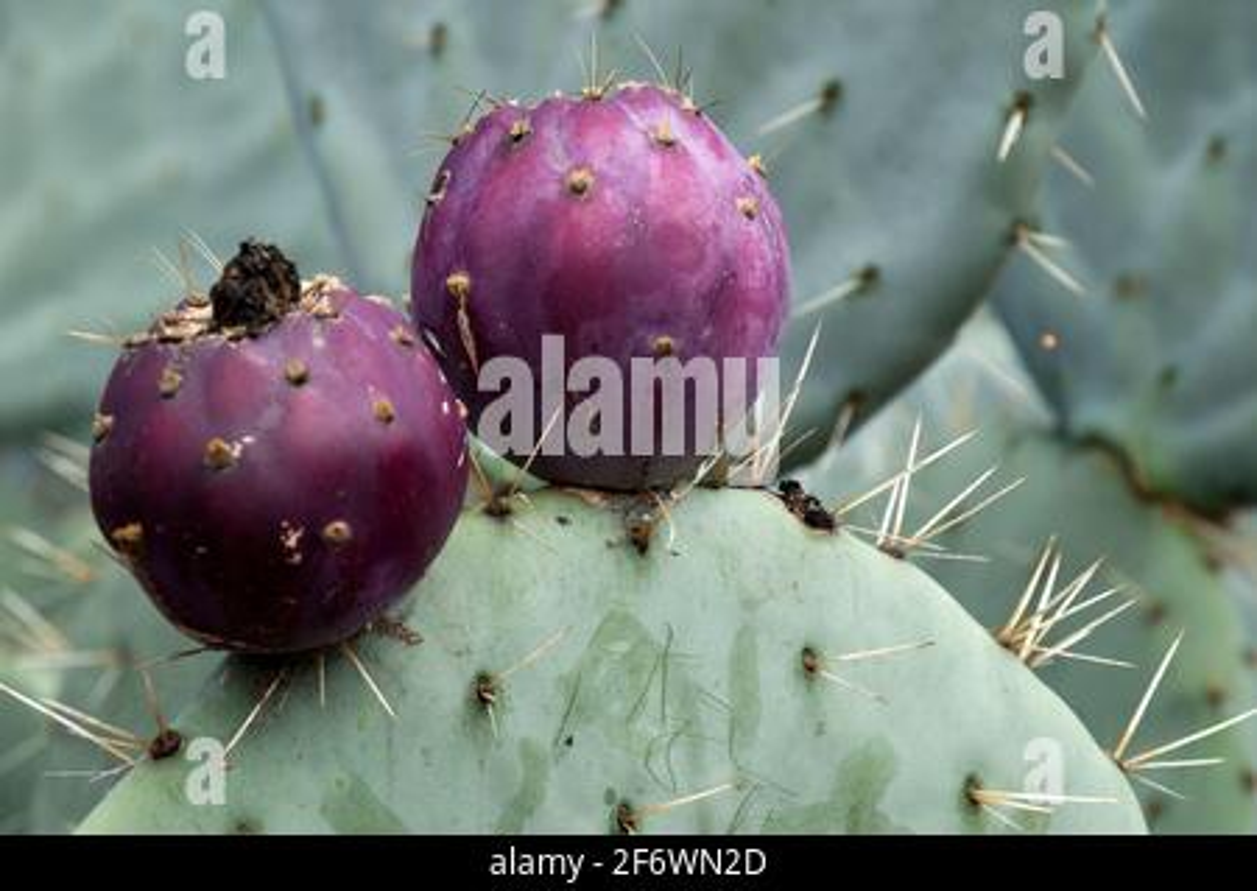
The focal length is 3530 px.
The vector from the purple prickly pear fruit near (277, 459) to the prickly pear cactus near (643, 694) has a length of 0.082 metres.
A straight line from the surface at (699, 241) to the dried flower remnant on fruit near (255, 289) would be 0.083 metres long.
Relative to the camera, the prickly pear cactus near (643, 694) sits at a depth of 0.581 metres.
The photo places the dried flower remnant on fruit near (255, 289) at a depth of 0.540 metres.
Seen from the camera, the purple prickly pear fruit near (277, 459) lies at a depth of 0.536 metres.
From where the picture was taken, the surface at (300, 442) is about 0.537 metres away.
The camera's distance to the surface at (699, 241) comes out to 0.585 metres.
